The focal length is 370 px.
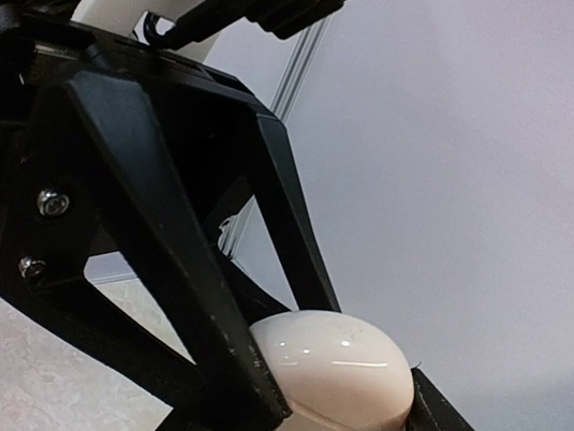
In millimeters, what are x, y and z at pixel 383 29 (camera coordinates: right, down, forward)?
(168, -327, 571)

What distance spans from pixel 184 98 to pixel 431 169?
0.517 metres

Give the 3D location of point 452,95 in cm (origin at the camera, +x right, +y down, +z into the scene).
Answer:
(25.3, -18.3, 50.2)

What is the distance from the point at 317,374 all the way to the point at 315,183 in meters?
0.645

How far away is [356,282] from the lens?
65.3 centimetres

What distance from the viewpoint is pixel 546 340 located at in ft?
1.373

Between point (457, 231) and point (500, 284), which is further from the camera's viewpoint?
point (457, 231)

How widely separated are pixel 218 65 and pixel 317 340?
61.3 cm

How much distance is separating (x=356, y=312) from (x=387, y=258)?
12.6 centimetres

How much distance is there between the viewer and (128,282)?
67.4 cm

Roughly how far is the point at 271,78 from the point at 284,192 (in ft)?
2.133

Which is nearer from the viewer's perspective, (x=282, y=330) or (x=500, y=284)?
(x=282, y=330)

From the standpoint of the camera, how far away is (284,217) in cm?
10.5

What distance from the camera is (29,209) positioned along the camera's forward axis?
63 millimetres

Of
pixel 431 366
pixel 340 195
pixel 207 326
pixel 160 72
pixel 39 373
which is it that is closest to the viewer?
pixel 207 326

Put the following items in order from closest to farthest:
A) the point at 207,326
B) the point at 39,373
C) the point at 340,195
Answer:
the point at 207,326 < the point at 39,373 < the point at 340,195

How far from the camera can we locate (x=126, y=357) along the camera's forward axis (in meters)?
0.071

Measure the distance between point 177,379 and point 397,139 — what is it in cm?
56.8

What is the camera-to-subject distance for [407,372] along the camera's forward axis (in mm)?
74

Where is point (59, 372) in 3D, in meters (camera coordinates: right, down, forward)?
(-0.347, 0.240, 0.449)

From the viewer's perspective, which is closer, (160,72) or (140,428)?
(160,72)

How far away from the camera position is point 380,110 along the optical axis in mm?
593

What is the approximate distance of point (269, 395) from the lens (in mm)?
64
